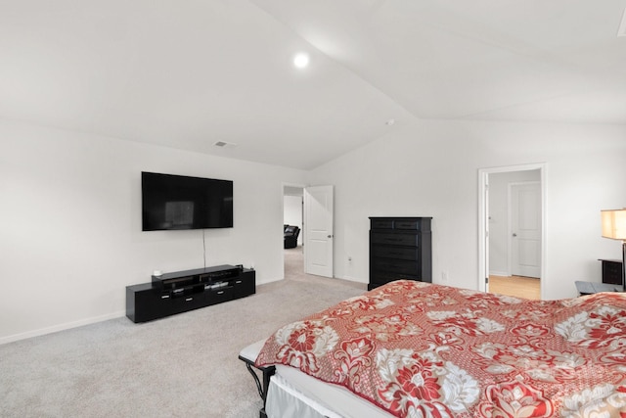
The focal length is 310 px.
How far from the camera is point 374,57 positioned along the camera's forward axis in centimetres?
279

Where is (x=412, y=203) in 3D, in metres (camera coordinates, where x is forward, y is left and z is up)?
(5.08, -1.65, 0.10)

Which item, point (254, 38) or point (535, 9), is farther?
point (254, 38)

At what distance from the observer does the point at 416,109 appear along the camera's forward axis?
14.2 ft

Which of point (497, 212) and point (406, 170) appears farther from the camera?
point (497, 212)

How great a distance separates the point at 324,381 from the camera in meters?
1.48

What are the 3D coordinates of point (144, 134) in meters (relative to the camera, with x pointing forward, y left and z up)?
(3.89, 2.14, 0.94)

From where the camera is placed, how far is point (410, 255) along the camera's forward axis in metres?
4.63

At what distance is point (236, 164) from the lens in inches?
204

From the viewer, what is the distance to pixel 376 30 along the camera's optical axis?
2.29 meters

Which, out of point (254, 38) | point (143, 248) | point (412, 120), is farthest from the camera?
point (412, 120)

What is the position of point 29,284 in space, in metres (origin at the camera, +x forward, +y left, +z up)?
(3.28, 3.04, -0.81)

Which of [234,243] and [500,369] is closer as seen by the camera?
[500,369]

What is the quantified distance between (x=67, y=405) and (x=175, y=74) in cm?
278

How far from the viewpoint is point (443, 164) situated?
4.73 metres

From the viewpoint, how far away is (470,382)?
118 centimetres

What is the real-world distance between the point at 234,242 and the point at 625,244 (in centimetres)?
476

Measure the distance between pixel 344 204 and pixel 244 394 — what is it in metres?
4.14

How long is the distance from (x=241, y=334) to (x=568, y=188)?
418 centimetres

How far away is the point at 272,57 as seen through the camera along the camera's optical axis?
2.94 meters

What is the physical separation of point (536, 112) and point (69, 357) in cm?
537

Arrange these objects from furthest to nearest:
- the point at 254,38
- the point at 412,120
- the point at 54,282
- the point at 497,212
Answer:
the point at 497,212, the point at 412,120, the point at 54,282, the point at 254,38

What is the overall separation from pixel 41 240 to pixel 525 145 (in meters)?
5.88
